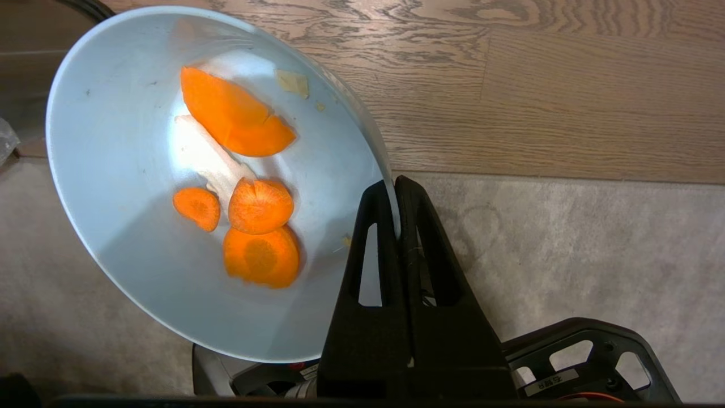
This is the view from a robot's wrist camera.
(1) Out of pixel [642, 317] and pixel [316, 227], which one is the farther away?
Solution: pixel [642, 317]
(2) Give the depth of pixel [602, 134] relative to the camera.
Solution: 723 mm
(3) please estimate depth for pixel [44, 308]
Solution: 854 mm
